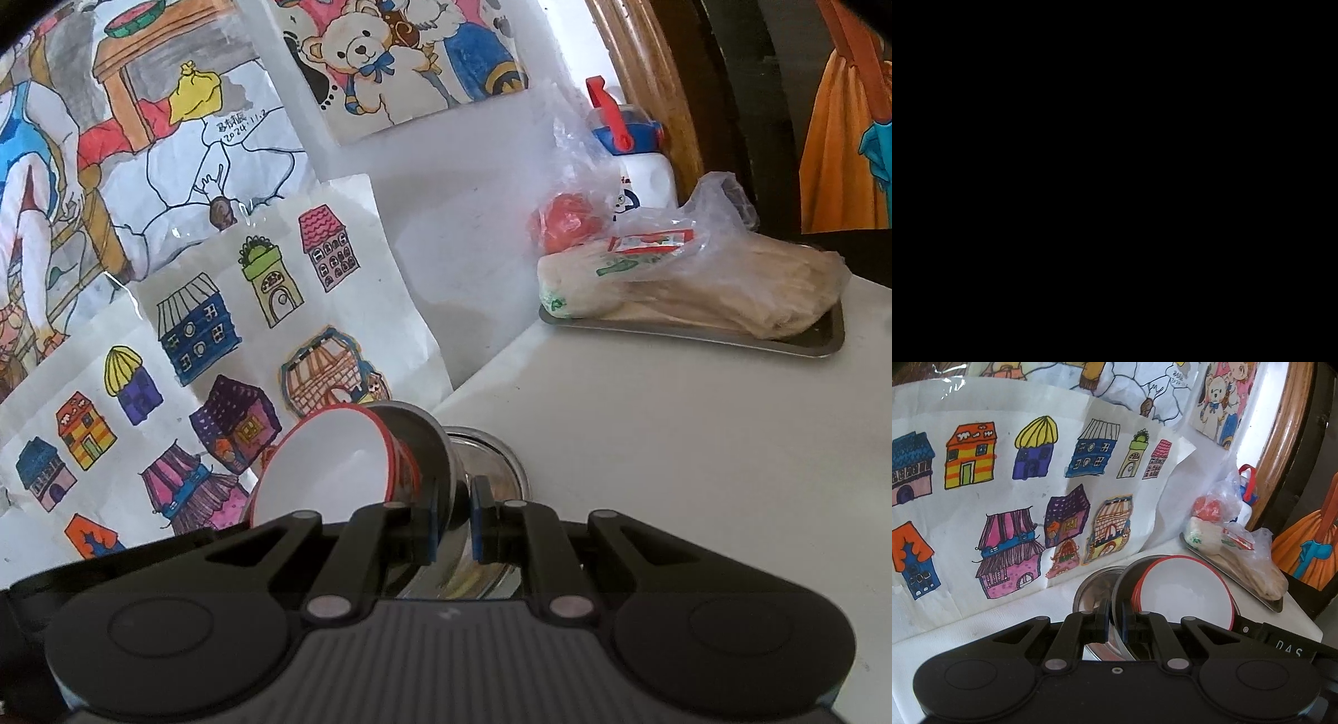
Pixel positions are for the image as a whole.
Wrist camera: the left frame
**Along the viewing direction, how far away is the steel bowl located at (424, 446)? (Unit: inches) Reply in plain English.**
Roughly 6.4 inches from the viewpoint.

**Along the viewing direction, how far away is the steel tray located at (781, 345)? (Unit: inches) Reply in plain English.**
Roughly 9.6 inches from the viewpoint.

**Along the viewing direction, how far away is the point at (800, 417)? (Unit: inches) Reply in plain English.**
Roughly 8.1 inches from the viewpoint.

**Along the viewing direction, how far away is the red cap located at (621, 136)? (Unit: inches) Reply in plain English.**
Roughly 13.4 inches from the viewpoint.

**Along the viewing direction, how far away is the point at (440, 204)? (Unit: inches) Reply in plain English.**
Roughly 13.7 inches from the viewpoint.

